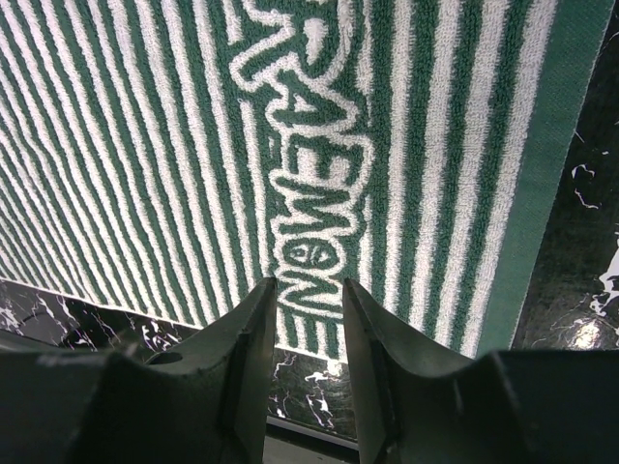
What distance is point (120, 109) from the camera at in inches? 8.8 inches
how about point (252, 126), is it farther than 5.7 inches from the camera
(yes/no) yes
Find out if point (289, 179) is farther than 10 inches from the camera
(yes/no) no
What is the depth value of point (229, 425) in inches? 2.6 inches
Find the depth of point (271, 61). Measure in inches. 7.0 inches
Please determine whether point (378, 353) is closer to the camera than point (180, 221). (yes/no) yes
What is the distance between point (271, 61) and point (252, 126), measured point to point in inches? 1.4 inches
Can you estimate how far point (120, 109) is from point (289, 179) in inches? 4.4 inches
